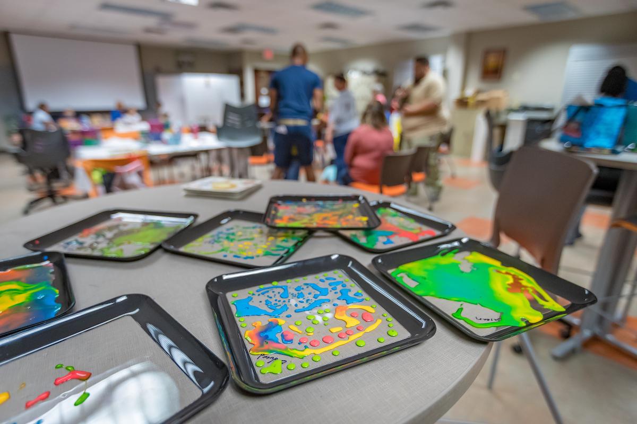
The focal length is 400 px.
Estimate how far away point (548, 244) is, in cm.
180.2
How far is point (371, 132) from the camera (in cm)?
379.1
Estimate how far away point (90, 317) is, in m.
1.18
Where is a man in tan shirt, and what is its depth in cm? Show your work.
Location: (425, 118)
Edge pixels: (421, 57), (430, 200)
Size in the image = √((430 - 421)² + (200 - 57)²) = 143 px
Real size ≈ 168.7 cm
Distance = focal length · real size / size in the image = 400 · 168.7 / 143 = 471.9 cm
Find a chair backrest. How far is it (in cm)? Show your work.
Location: (541, 201)
Edge pixels: (526, 249), (555, 152)
Size in the image = √((555 - 526)² + (249 - 152)²) = 101 px
Real size ≈ 48.0 cm
Distance = focal length · real size / size in the image = 400 · 48.0 / 101 = 190.1 cm
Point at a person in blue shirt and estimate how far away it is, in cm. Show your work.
Location: (294, 112)
Edge pixels: (283, 177), (298, 44)
Size in the image = √((298 - 283)² + (177 - 44)²) = 134 px
Real size ≈ 141.2 cm
Distance = focal length · real size / size in the image = 400 · 141.2 / 134 = 421.5 cm
